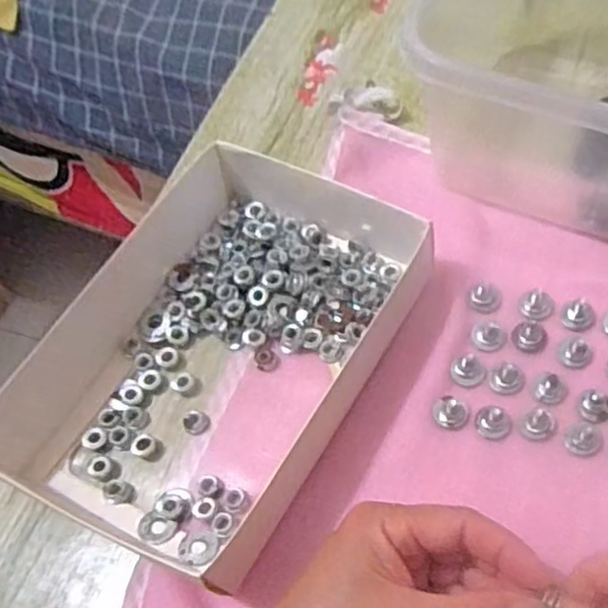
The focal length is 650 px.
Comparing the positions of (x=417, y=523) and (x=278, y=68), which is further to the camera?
(x=278, y=68)

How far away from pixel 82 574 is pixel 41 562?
0.024 m

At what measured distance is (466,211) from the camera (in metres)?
0.389

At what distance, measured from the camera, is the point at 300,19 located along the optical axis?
0.526m

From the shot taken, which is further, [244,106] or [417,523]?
[244,106]

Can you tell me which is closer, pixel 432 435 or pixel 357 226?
pixel 432 435

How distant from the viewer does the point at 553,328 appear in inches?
13.14

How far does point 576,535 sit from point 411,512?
0.092 metres

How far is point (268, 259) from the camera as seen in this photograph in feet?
1.289

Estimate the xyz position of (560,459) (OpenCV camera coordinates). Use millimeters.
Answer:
(125, 75, 292)

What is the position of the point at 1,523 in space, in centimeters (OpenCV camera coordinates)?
(-14.6, 11.3, 34.6)

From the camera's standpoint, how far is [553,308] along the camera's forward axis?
0.339 meters

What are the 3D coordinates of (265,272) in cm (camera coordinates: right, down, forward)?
(-1.7, -1.3, 38.8)

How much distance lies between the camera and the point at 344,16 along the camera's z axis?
520 millimetres

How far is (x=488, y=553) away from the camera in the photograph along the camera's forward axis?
22.8cm

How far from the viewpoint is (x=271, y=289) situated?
0.382 meters

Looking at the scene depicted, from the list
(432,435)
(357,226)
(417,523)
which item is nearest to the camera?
(417,523)

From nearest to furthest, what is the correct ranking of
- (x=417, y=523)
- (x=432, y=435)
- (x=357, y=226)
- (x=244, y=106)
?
(x=417, y=523), (x=432, y=435), (x=357, y=226), (x=244, y=106)

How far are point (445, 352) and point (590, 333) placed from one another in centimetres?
7.8

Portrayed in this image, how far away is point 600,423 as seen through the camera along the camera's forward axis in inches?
11.65

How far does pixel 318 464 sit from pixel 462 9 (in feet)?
1.120

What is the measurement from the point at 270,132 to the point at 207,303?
138 millimetres

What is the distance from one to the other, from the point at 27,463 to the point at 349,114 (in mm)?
269
